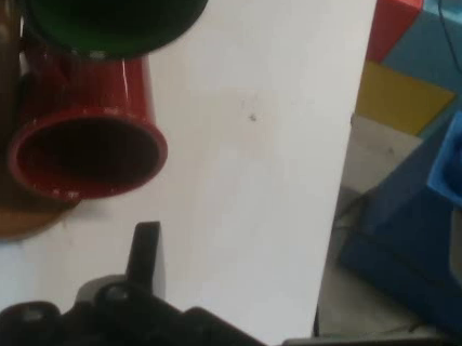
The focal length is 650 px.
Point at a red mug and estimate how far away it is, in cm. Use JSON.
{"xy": [88, 141], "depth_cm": 47.6}
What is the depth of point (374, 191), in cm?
115.2
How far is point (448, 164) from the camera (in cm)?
88.3
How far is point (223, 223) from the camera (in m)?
0.506
